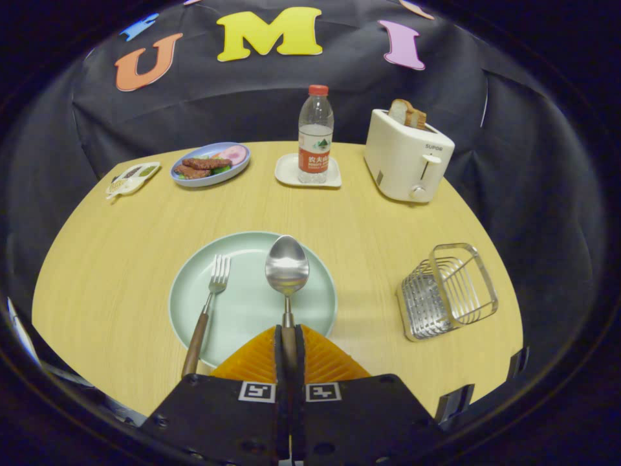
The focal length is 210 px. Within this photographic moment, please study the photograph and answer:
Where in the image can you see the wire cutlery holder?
(447, 291)

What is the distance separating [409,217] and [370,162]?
7.09 inches

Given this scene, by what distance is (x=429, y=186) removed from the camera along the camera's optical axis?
352 millimetres

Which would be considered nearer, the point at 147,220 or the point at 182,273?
the point at 182,273

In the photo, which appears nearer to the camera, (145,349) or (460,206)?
(145,349)

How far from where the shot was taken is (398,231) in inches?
13.71

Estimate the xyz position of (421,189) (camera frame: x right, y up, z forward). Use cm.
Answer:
(21.3, 9.6, 35.0)

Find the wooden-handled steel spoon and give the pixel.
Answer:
(287, 268)

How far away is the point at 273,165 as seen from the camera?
18.98 inches

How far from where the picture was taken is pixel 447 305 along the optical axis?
14.6cm

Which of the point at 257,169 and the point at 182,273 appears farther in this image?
the point at 257,169

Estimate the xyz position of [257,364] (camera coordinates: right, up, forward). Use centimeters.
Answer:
(-2.6, -7.7, 8.3)

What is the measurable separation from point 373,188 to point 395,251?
18.6 cm

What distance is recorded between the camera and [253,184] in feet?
1.40

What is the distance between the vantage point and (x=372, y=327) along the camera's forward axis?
0.749 feet

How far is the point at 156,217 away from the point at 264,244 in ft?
0.85

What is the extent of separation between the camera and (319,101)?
0.900 ft

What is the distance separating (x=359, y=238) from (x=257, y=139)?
56.0 cm

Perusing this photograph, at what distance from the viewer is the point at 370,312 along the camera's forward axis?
24.3 cm
